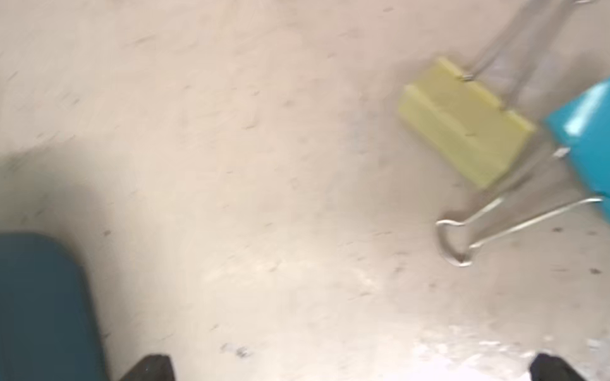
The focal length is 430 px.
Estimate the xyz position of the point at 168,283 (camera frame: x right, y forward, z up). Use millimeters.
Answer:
(-72, 248, -45)

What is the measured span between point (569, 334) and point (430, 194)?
0.079 metres

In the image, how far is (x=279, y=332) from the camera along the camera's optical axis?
0.224m

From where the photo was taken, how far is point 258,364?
0.228 metres

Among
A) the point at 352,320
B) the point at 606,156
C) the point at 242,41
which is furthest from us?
the point at 242,41

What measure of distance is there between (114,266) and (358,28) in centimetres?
18.4

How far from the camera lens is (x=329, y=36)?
21.2 centimetres

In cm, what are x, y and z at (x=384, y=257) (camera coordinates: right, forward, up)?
(3.9, 20.3, -2.9)

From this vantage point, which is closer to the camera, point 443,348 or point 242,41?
point 443,348

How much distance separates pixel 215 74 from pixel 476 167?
14.6 cm

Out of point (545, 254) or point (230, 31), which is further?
point (230, 31)

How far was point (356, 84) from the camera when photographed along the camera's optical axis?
0.680ft

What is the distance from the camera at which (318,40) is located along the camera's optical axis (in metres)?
0.214

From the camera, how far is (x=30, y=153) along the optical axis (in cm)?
28.7

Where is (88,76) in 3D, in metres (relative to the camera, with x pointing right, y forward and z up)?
(-0.130, 0.270, 0.066)

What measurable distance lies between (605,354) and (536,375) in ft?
0.328

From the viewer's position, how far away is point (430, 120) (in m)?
0.175

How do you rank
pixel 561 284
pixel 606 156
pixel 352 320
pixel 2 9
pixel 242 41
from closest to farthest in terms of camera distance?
pixel 606 156
pixel 561 284
pixel 352 320
pixel 242 41
pixel 2 9

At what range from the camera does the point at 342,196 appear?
0.211 meters

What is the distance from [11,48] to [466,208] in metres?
0.301

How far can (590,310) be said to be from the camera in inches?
6.76

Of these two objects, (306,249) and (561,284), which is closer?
(561,284)

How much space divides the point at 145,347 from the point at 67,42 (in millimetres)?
179
